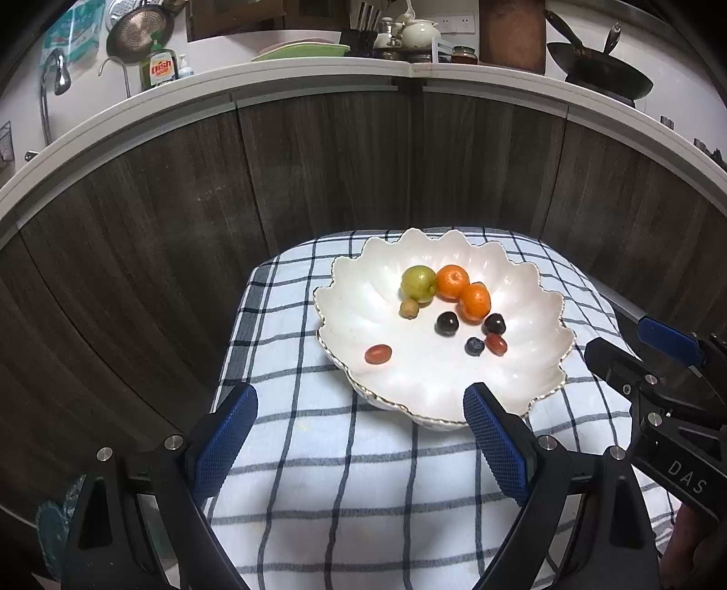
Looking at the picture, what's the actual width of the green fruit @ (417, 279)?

About 44 mm.

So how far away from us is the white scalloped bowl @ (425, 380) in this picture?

About 279 mm.

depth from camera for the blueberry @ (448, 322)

About 309 mm.

